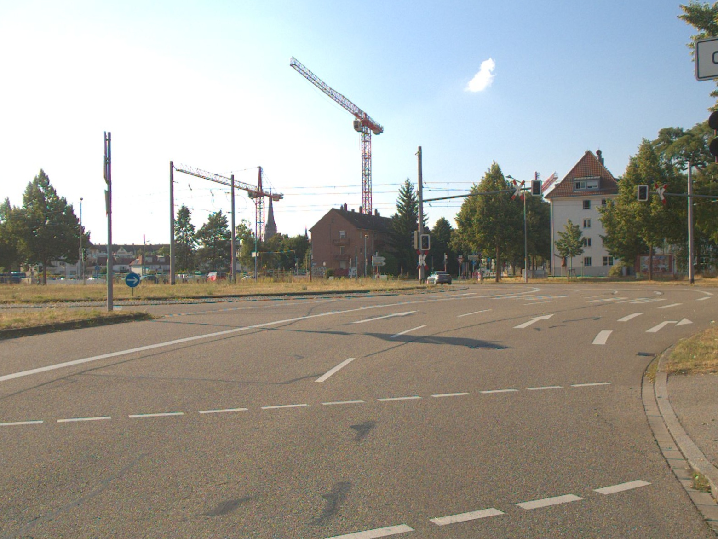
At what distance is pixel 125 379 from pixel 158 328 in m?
8.45

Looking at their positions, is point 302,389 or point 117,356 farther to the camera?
point 117,356

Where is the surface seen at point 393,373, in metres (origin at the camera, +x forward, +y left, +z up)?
(10.70, -0.49, -1.43)

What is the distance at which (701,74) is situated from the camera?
7.72 metres

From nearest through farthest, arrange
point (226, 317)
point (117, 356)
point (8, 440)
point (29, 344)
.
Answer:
point (8, 440) < point (117, 356) < point (29, 344) < point (226, 317)

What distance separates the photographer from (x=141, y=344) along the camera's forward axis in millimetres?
14954

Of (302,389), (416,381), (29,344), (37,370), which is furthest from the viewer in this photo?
(29,344)

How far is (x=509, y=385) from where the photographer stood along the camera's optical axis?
972 cm

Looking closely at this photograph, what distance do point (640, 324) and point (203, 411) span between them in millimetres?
13620

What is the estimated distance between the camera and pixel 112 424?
721cm

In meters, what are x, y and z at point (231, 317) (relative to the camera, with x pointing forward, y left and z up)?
(21.64, 3.71, -1.34)

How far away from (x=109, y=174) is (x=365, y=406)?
15.4 m

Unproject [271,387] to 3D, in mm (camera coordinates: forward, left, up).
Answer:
(9483, 1114, -1440)

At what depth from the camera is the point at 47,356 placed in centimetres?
1260

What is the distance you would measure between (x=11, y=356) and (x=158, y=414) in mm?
6343

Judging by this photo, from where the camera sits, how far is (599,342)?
14.9 m

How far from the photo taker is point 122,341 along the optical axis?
15.2m

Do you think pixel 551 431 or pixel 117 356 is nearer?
pixel 551 431

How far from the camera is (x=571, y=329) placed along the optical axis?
694 inches

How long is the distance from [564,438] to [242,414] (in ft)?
10.6

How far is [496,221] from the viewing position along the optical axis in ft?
252

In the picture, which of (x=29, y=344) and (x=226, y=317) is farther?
(x=226, y=317)

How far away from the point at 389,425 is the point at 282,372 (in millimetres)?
3953
